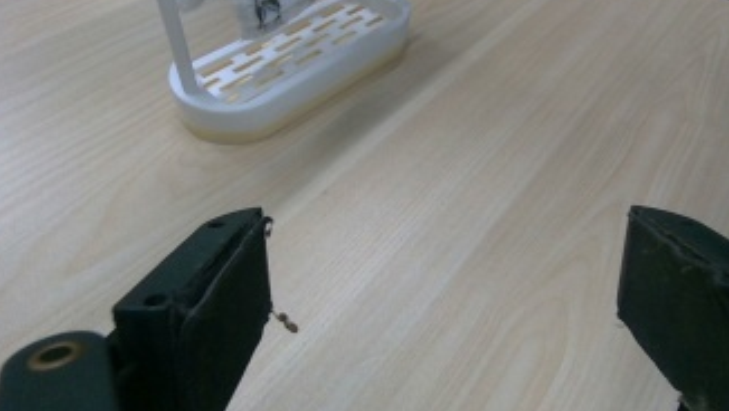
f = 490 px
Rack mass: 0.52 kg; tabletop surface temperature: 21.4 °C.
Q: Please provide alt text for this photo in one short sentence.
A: Two dark gripper fingers extend over a light wood-grain surface with a white slotted rack near the top edge.
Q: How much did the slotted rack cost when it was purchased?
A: The price of the rack cannot be determined from this photo.
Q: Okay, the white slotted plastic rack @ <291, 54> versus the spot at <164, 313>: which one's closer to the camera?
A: the spot at <164, 313>
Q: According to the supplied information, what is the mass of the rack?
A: 0.52 kg
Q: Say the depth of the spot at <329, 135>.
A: 28.2 centimeters
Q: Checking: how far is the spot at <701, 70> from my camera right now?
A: 34.1 centimeters
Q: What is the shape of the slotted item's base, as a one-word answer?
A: Oval
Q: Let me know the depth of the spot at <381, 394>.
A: 19.5 centimeters
